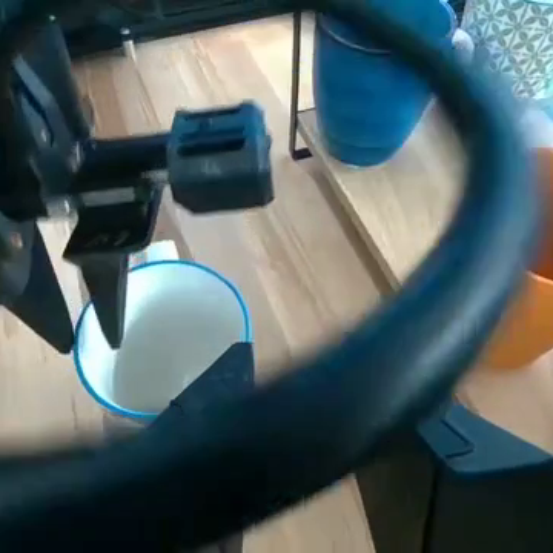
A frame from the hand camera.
Suppose someone mistakenly exchanged the positions of the glossy blue mug @ (370, 92) and the mid-table mug @ (527, 31). Would the mid-table mug @ (527, 31) end up on the left or right of the glossy blue mug @ (370, 92) from this camera's view? left
Sliding the mid-table mug @ (527, 31) straight sideways in the image until it meets the glossy blue mug @ (370, 92), which direction would it travel: right or left? left
